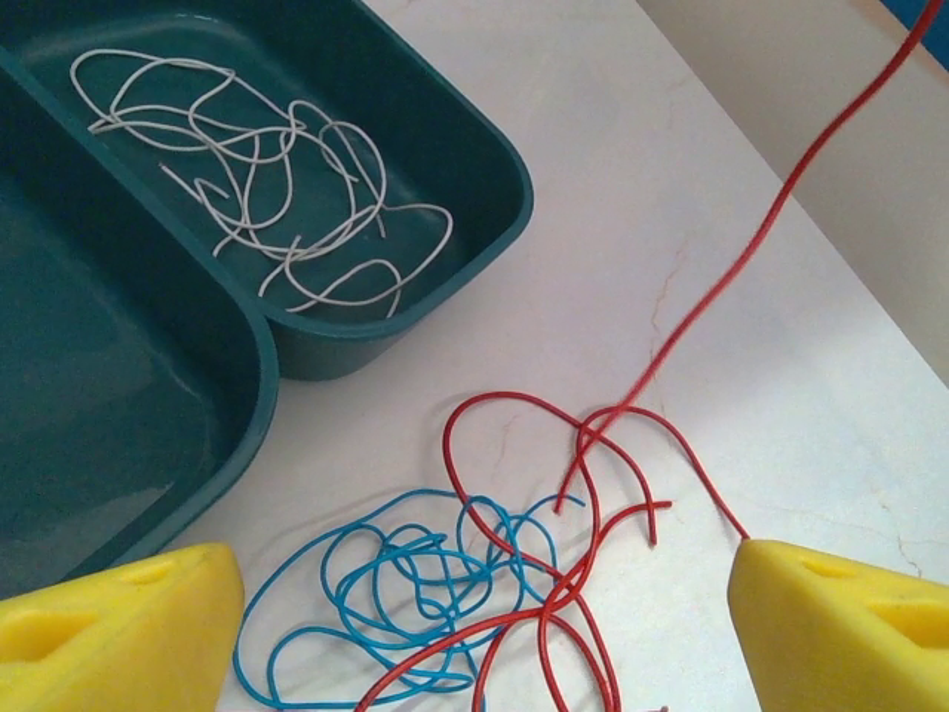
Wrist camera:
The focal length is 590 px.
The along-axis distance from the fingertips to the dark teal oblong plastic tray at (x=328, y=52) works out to 11.1 inches.
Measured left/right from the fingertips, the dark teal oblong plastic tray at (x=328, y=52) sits 3.3 inches to the left.
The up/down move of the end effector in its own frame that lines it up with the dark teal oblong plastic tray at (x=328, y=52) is 3.3 inches up.
